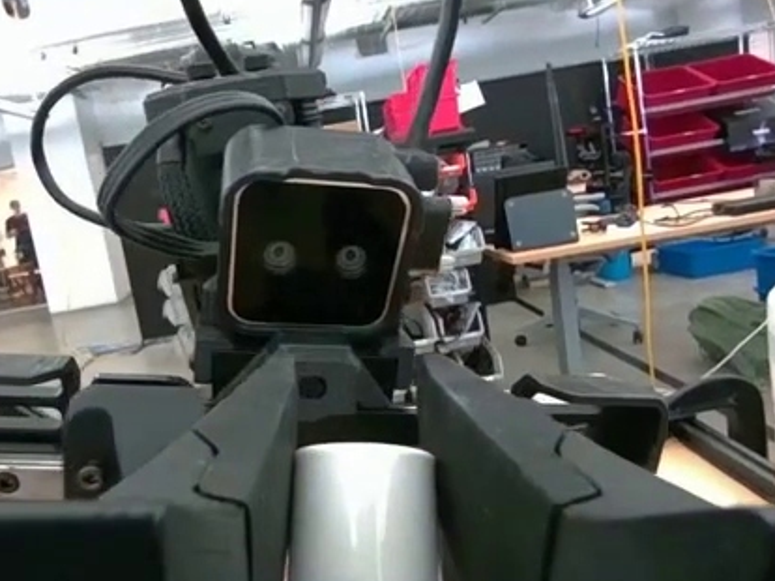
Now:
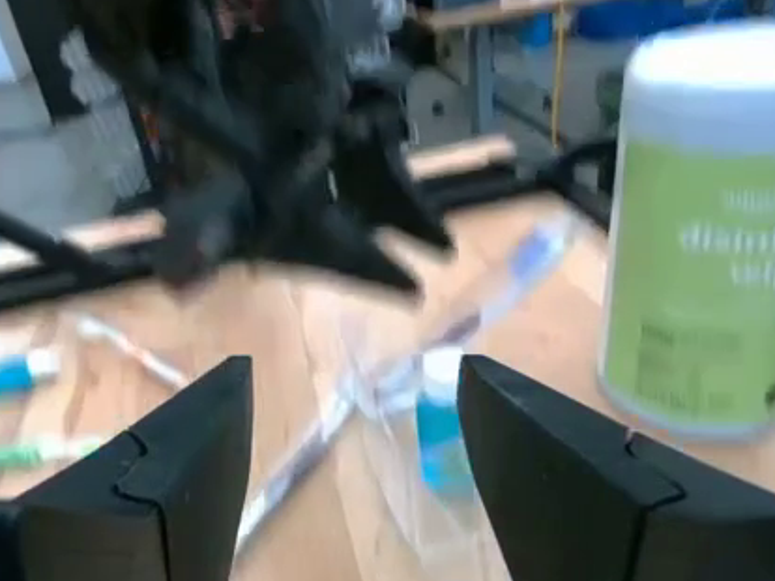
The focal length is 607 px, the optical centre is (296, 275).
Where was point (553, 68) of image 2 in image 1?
[640, 303]
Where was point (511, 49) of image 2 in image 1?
[592, 283]
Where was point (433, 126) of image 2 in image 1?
[516, 357]
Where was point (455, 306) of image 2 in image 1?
hidden
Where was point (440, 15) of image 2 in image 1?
[519, 251]
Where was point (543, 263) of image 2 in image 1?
hidden
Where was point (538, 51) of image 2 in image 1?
[619, 285]
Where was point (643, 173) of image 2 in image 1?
out of view
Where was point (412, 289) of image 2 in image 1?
hidden
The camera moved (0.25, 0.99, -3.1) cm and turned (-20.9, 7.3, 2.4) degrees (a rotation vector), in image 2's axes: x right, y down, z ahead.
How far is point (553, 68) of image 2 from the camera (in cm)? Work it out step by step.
In image 1: (640, 303)
Lens distortion: small
Without the rotation = (640, 303) rotated by (20.9, -7.3, -2.4) degrees = (555, 67)
Parallax in x = 555 - 553 = 2 px, too small to triangulate
Depth by eye ≈ 350.0 cm
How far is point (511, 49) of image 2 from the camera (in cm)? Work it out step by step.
In image 1: (592, 283)
Lens distortion: small
Without the rotation = (592, 283) rotated by (20.9, -7.3, -2.4) degrees = (512, 47)
Parallax in y = 47 - 49 = -2 px, too small to triangulate
Depth by eye ≈ 368.7 cm
